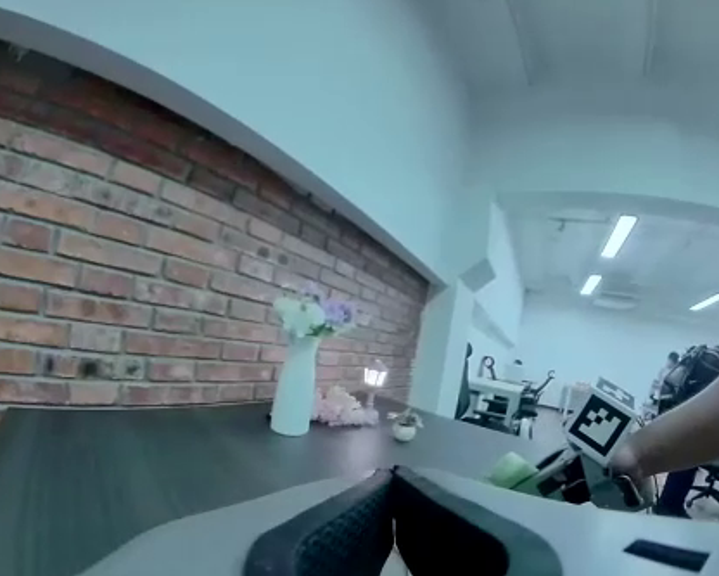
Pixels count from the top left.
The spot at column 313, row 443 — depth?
Somewhere near 0.506 meters.
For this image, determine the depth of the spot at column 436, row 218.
That's 1.379 meters.
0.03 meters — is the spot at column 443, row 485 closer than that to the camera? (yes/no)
No.
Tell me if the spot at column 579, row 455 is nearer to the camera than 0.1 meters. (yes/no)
No.
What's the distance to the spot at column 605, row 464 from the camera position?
Around 0.162 meters.
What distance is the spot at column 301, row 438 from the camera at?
0.524 meters.
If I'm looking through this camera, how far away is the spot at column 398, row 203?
Its depth is about 1.069 meters.
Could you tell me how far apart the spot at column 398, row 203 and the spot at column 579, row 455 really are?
About 1.029 meters, straight-line.
